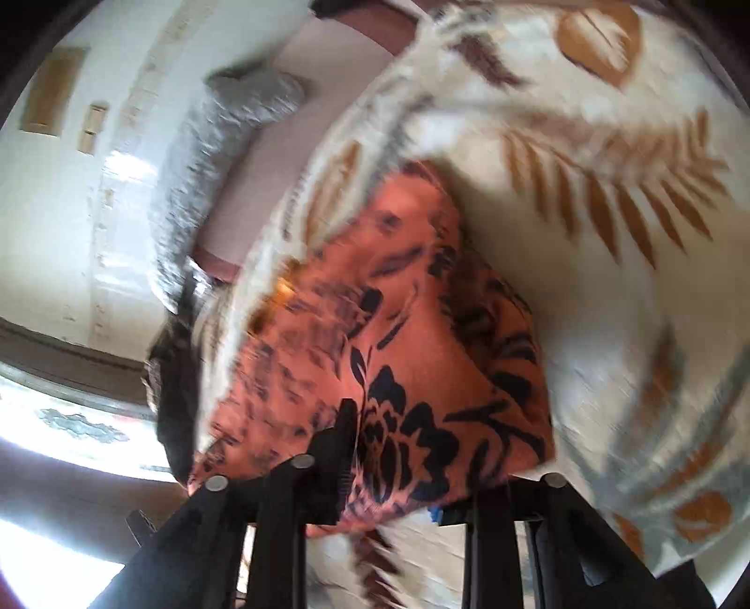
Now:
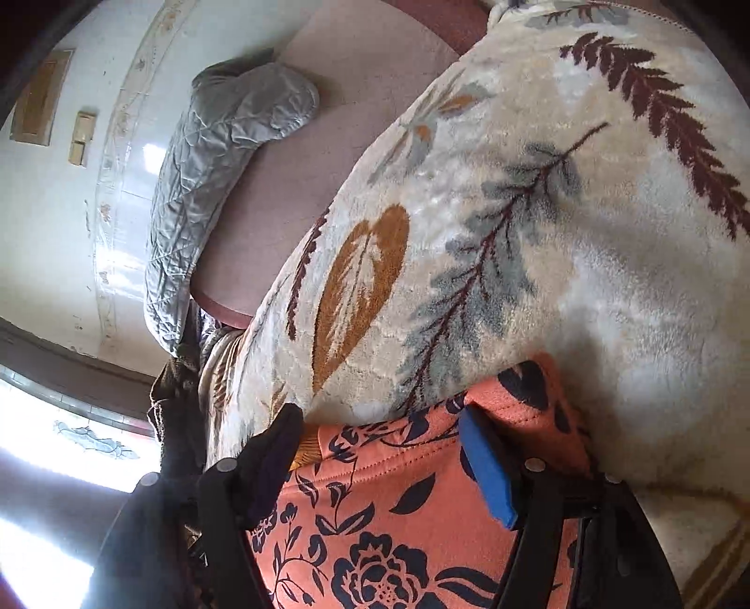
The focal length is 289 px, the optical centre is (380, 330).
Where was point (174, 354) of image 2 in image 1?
[173, 309]
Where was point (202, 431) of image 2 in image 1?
[195, 380]
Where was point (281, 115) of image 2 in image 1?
[279, 103]
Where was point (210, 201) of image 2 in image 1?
[222, 165]
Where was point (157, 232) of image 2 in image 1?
[174, 190]
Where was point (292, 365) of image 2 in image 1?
[287, 253]
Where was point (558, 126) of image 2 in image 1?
[433, 85]
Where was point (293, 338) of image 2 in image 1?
[288, 239]
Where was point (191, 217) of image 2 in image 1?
[207, 175]
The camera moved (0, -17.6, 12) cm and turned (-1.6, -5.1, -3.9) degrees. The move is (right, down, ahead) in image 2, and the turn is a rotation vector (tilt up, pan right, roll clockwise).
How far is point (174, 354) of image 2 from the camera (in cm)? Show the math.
In image 1: (173, 309)
Lens distortion: too large to triangulate
Depth by eye ≈ 58.7 cm
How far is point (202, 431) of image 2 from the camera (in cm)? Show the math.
In image 1: (195, 380)
Lens distortion: too large to triangulate
Depth by eye ≈ 63.8 cm
